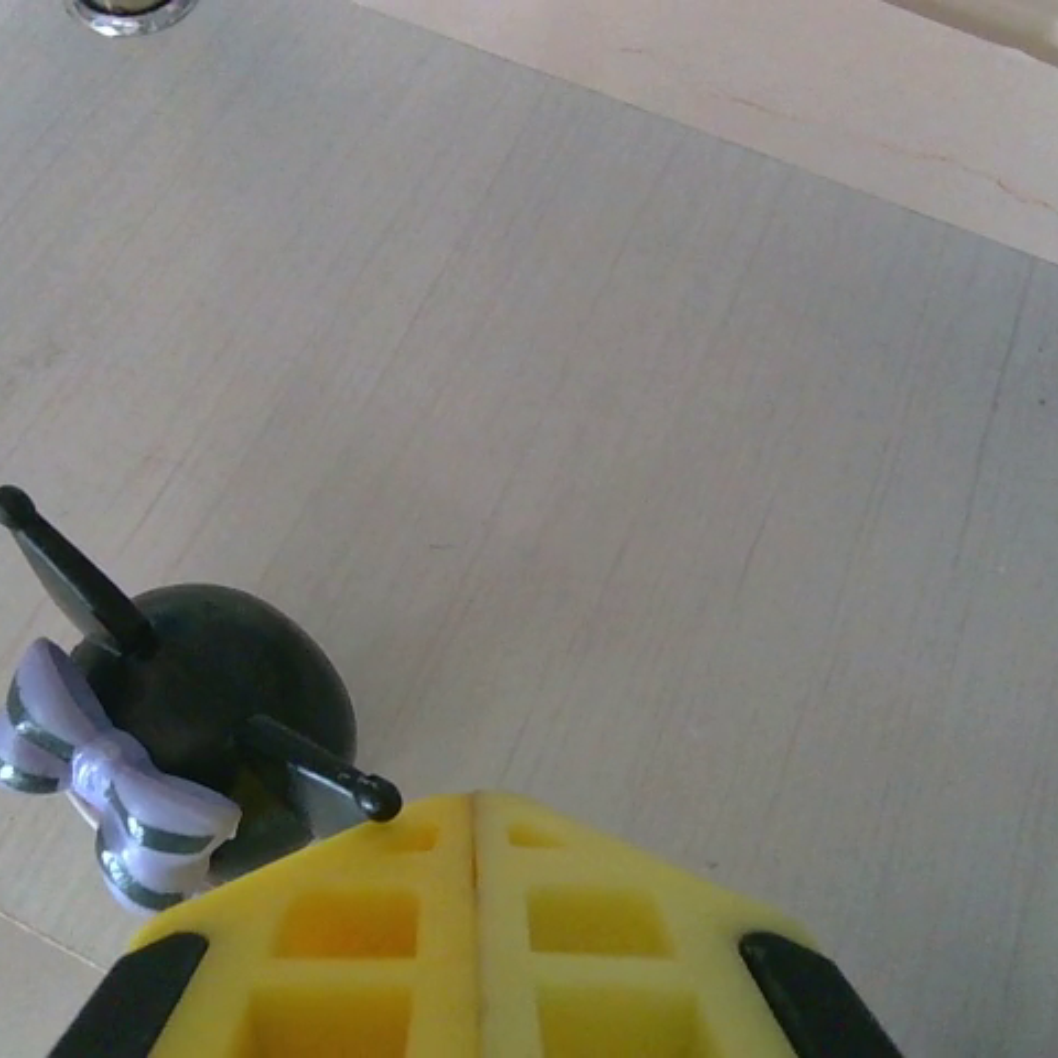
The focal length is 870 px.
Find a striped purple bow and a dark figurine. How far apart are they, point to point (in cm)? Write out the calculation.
Striped purple bow: pixel (51, 743), depth ≈ 8.8 cm
Dark figurine: pixel (197, 732), depth ≈ 9.3 cm
Difference across the image ≈ 1.4 cm
Depth difference = 9.3 - 8.8 = 0.5 cm
Distance = √(difference across the image² + depth difference²) = √(1.4² + 0.5²) = 1.5 cm
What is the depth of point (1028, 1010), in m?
0.131
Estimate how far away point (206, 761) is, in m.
0.092
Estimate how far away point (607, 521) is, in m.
0.158
